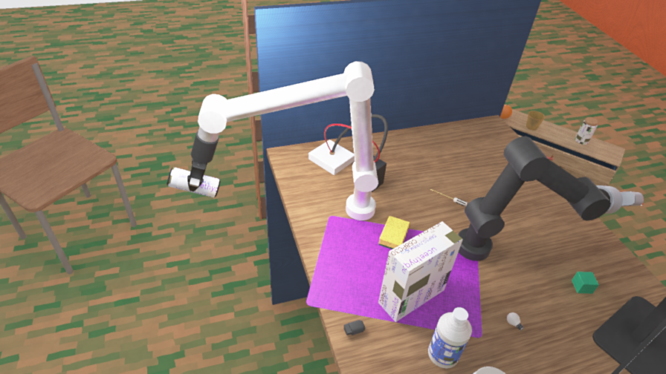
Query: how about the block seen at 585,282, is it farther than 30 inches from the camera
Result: Yes
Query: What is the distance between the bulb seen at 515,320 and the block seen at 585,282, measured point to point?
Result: 9.1 inches
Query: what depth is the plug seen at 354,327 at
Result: 42.8 inches
